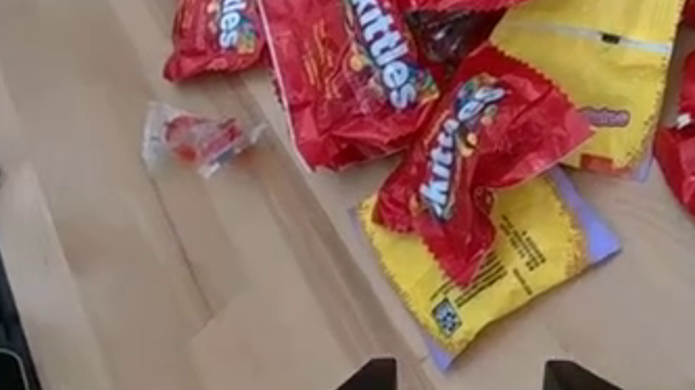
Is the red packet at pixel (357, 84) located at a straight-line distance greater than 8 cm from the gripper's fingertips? Yep
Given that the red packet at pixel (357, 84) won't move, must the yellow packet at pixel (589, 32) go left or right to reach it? Left
